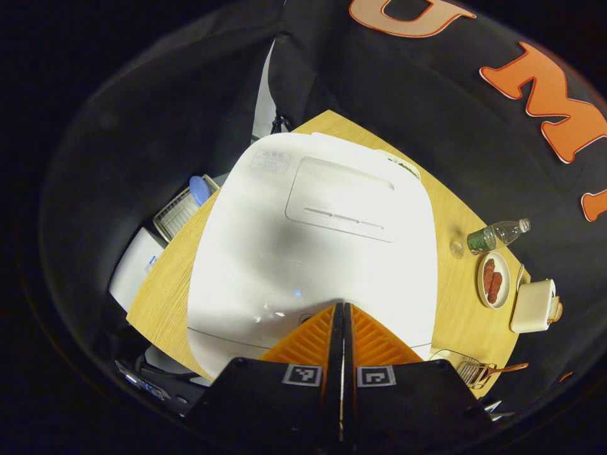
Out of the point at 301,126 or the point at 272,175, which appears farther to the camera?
the point at 301,126

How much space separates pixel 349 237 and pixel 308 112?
78.5 centimetres

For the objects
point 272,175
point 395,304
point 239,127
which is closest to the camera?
point 395,304

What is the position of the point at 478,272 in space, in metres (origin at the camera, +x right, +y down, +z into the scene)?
(0.477, 0.146, 0.393)

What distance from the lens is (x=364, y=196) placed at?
0.607 feet

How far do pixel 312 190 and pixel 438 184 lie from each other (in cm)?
53.8

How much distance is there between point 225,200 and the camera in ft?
0.517

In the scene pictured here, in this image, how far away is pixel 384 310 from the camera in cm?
14.0

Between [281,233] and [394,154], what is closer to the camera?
[281,233]

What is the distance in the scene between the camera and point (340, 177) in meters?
0.189

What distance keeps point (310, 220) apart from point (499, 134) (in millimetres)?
542

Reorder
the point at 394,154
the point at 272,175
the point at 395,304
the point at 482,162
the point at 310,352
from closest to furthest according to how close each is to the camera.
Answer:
1. the point at 310,352
2. the point at 395,304
3. the point at 272,175
4. the point at 482,162
5. the point at 394,154

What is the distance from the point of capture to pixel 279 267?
144 millimetres

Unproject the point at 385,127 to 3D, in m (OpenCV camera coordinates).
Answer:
(0.241, -0.361, 0.528)

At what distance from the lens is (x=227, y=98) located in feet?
1.997

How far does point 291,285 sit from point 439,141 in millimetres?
583

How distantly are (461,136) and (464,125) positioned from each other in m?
0.042

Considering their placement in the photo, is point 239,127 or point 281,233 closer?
point 281,233

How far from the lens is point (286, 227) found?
15.9 cm

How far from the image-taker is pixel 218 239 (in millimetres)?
143

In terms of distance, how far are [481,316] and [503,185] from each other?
1.479 feet

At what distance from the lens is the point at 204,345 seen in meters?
0.107

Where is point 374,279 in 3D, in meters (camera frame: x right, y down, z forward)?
(0.056, 0.048, 0.151)
